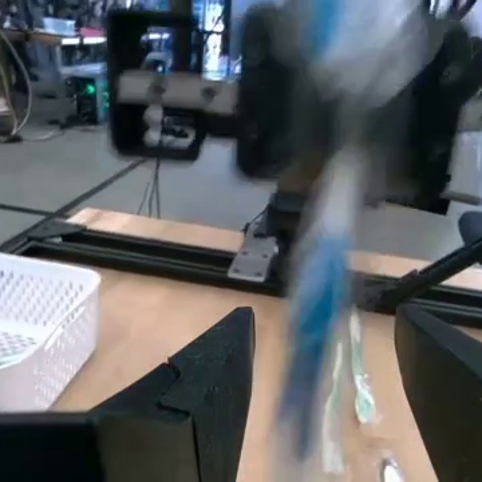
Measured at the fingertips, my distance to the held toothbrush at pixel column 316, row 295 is 1.4 cm.
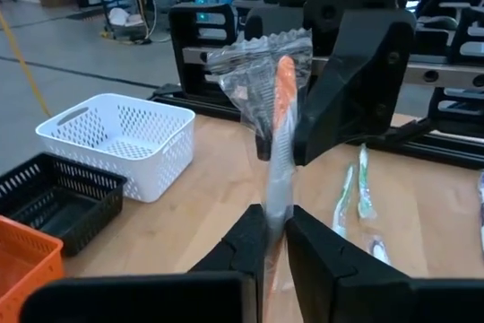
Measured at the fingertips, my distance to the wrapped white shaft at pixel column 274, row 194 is 1.8 cm.
